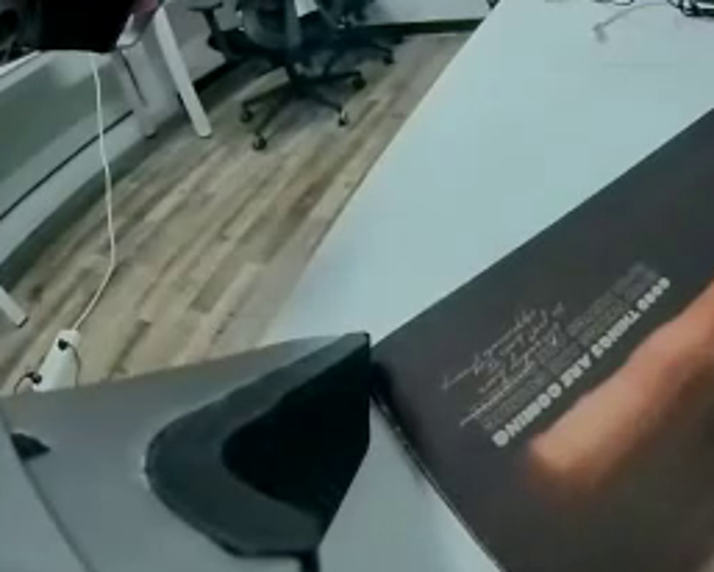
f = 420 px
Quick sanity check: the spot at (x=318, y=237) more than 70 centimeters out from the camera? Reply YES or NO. YES.
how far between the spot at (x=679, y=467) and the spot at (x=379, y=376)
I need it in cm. About 8.5 centimeters.
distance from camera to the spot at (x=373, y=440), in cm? About 12.3 centimeters.
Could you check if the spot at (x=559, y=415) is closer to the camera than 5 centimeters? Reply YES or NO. NO.
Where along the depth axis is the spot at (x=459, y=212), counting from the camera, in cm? About 16.5 centimeters.
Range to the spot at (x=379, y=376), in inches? About 5.3 inches.
